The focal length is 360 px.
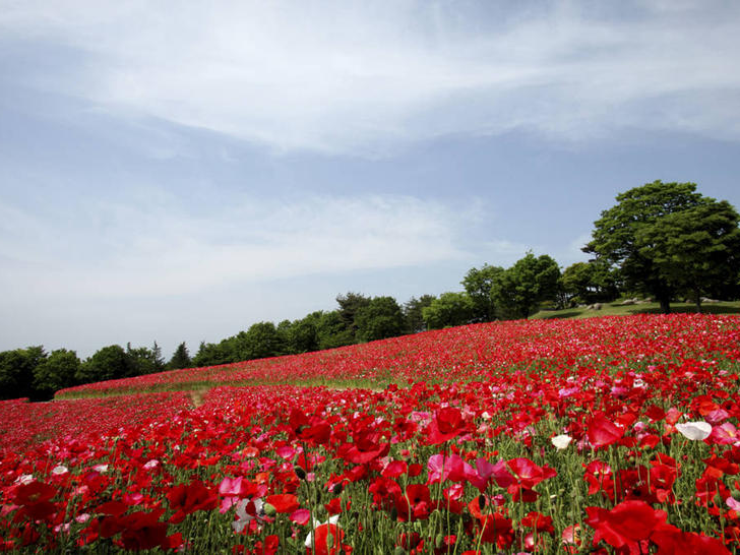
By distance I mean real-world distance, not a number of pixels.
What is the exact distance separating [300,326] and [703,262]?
163 feet

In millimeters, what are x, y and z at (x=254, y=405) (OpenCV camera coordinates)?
(-2616, 2915, 8328)

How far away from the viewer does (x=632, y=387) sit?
137 inches

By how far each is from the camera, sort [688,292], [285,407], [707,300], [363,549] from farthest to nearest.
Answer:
[707,300]
[688,292]
[285,407]
[363,549]

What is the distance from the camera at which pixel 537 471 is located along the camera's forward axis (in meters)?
1.45

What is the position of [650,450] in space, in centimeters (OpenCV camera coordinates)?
(243, 151, 309)

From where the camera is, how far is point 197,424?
18.7 feet

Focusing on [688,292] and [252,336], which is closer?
[688,292]

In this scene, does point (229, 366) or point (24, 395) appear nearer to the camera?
point (229, 366)

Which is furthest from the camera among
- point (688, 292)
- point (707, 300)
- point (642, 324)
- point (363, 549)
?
point (707, 300)

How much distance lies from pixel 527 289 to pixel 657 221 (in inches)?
670

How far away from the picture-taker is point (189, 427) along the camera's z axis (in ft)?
21.6

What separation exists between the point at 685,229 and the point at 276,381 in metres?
30.7

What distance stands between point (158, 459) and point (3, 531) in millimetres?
1156

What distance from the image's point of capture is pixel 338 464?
361 cm

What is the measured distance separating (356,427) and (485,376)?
9869 millimetres

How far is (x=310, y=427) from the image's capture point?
1.73m

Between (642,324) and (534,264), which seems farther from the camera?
(534,264)

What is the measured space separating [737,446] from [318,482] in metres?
2.65

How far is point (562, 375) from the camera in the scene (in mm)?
6225

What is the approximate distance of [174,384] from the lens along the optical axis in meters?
26.8

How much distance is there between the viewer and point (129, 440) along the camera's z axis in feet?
15.1

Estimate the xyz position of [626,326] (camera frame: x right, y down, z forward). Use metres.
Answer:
(11.87, 2.30, 16.49)
